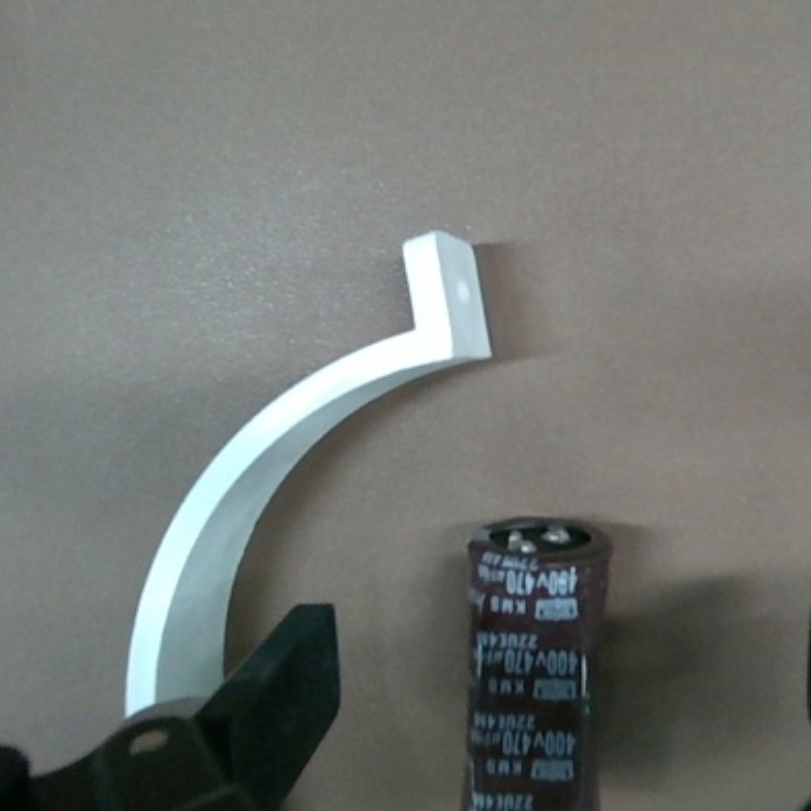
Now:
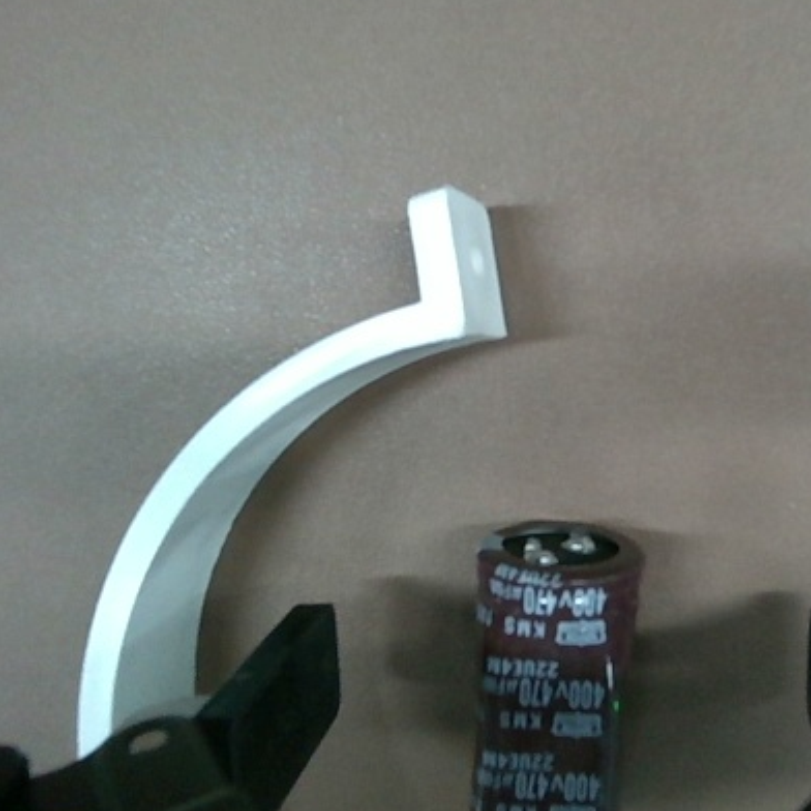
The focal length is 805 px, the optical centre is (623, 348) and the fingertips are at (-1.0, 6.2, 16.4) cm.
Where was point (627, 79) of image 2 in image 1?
[592, 132]
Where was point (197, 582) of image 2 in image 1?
[226, 577]
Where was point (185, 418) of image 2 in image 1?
[212, 434]
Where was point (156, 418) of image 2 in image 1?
[187, 434]
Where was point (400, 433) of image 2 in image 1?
[400, 443]
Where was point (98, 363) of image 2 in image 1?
[136, 387]
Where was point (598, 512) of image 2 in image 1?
[575, 508]
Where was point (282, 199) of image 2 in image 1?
[294, 241]
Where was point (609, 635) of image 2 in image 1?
[580, 611]
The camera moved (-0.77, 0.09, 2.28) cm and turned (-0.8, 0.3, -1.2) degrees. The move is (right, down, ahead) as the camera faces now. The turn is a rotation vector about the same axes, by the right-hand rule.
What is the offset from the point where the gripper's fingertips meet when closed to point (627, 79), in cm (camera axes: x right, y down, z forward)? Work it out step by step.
In image 1: (592, 132)
Lens distortion: small
Corrected for the turn = (592, 132) rotated by (0.8, -0.3, 1.2) degrees = (592, 119)
Shift in y = 119 - 79 = 40 px
Pixels from centre = 119 - 348 = -229 px
Depth = (focal length * move down - pixels from centre * move ahead) / shift = (805 * 0.09 - (-229) * 2.28) / 40 = (72.45 - (-522.12)) / 40 = 594.57 / 40 = 14.9 cm
Right of the camera = (x - centre x) * depth / focal length = (627 - 623) * 14.9 / 805 = 0.1 cm
Down from the camera = (y - centre y) * depth / focal length = (79 - 348) * 14.9 / 805 = -5.0 cm
From the fingertips = (right, down, depth) - fingertips = (0.1, -5.0, 14.9) - (-1.0, 6.2, 16.4) = (1.1, -11.2, -1.5) cm
Would the fingertips close on that exact spot? no
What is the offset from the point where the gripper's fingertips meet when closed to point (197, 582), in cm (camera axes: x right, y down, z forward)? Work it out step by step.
In image 1: (226, 577)
Lens distortion: small
Corrected for the turn = (226, 577) rotated by (0.8, -0.3, 1.2) degrees = (218, 557)
Shift in y = 557 - 582 = -25 px
Pixels from centre = 557 - 348 = 209 px
Depth = (focal length * move down - pixels from centre * move ahead) / shift = (805 * 0.09 - 209 * 2.28) / (-25) = (72.45 - 476.52) / (-25) = -404.07 / (-25) = 16.2 cm
Right of the camera ~ -8.7 cm
Down from the camera ~ 4.8 cm
From the fingertips = (right, down, depth) - fingertips = (-8.7, 4.8, 16.2) - (-1.0, 6.2, 16.4) = (-7.7, -1.4, -0.2) cm
Would the fingertips close on that exact spot? no
